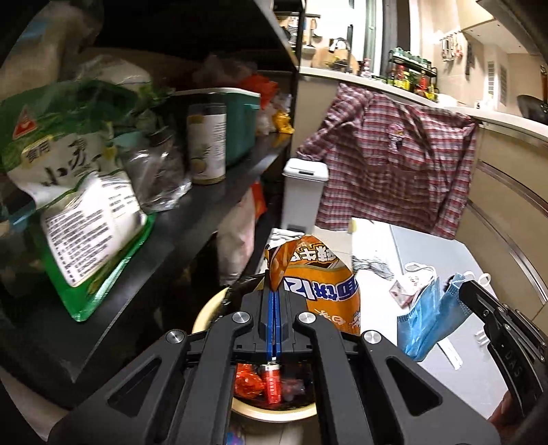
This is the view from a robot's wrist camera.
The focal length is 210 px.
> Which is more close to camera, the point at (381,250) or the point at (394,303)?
point at (394,303)
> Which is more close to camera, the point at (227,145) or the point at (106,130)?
point at (106,130)
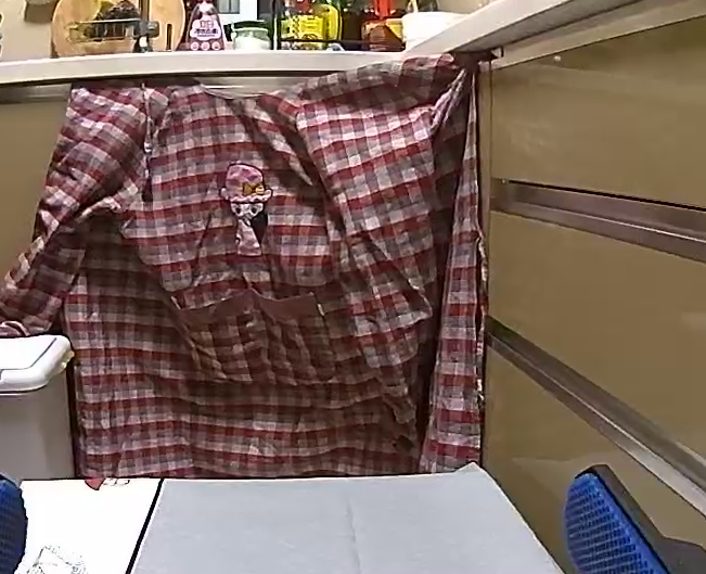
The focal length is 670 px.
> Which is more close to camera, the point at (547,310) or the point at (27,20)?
point at (547,310)
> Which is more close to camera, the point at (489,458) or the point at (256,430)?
point at (489,458)
